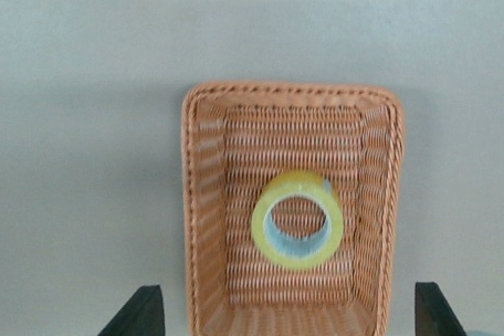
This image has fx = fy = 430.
TCP advance needed to reach the tape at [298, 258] (inches) = 13.4
the basket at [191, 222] distance to camera (inches) = 19.2
the basket horizontal side vs hand = left
